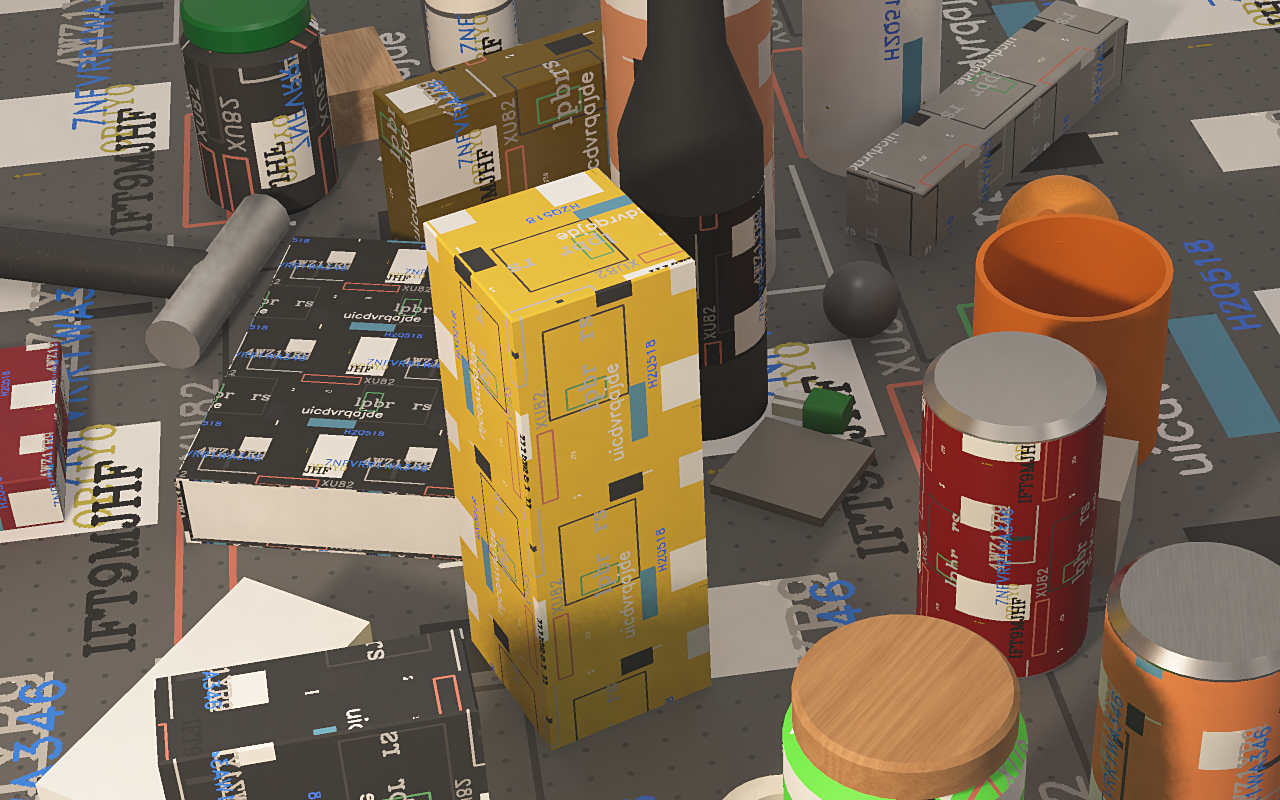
Distance (the box at <984, 129>, the ball at <861, 299>) ... 14.5 cm
the can at <1011, 494>–the plug at <815, 409> distance ... 19.2 cm
true distance the point at <296, 74> to the point at <432, 353> ... 19.4 cm
distance from camera to the ball at <861, 299> ... 109.4 cm
the point at <554, 314>–the point at <865, 79> distance ... 43.2 cm
closest to lens, the can at <1011, 494> or the plug at <815, 409> ... the can
estimated depth of the box at <984, 129> ... 118.8 cm
